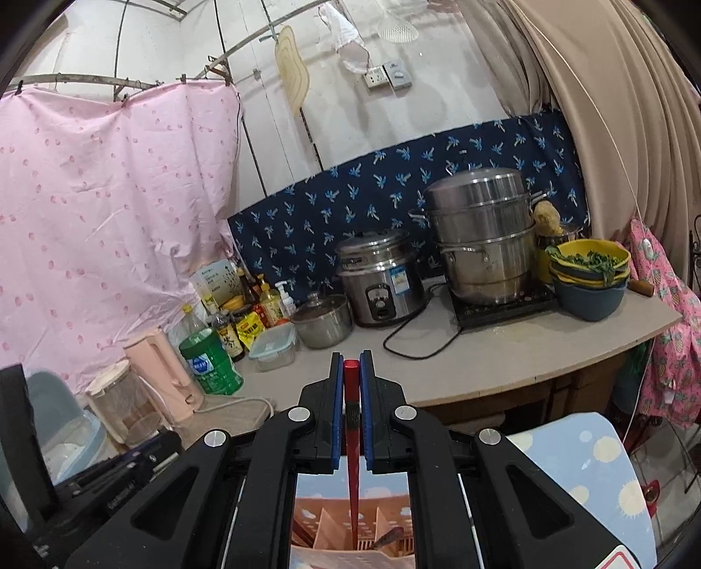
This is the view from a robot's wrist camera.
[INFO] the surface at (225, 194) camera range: 103.7 centimetres.
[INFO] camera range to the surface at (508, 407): 55.6 centimetres.
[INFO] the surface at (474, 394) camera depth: 45.0 centimetres.
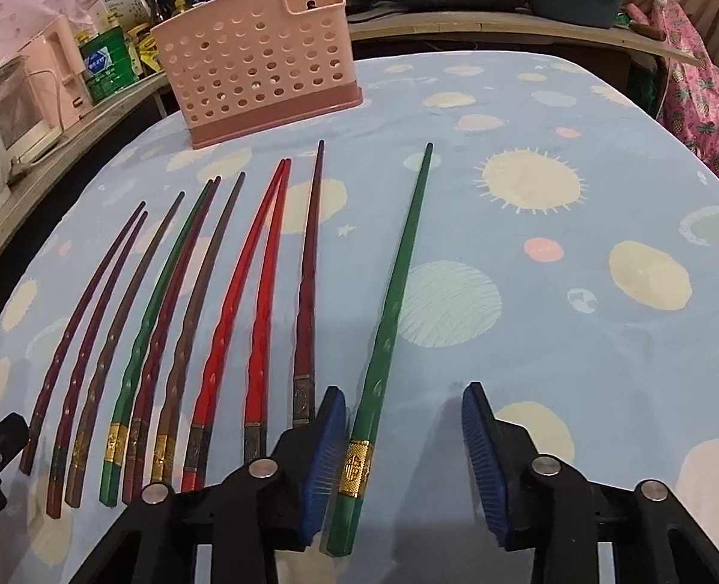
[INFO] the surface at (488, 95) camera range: 29.9 centimetres.
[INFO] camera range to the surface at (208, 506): 7.0 centimetres.
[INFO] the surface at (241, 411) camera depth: 14.0 centimetres.
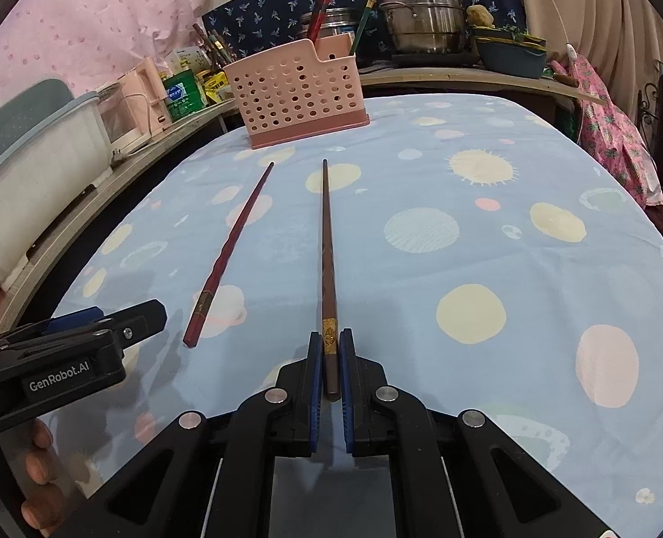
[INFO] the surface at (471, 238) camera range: 15.7 centimetres.
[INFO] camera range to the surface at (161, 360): 14.6 centimetres.
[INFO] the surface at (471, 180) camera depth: 20.2 centimetres.
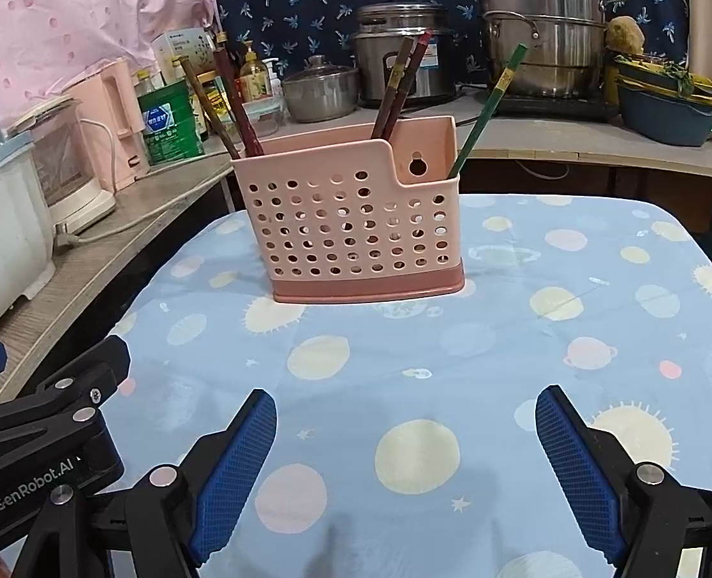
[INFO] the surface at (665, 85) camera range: 47.1 centimetres.
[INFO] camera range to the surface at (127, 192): 63.3 centimetres.
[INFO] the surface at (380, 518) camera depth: 19.9 centimetres.
